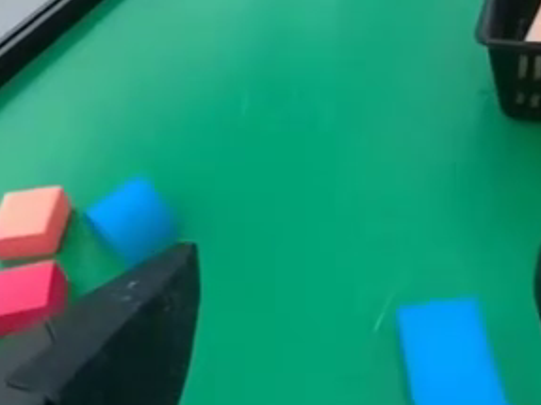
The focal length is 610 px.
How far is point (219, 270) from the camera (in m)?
0.27
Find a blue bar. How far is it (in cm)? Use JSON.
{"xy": [457, 392], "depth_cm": 19.6}
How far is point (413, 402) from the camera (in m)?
0.20
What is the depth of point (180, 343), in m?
0.10
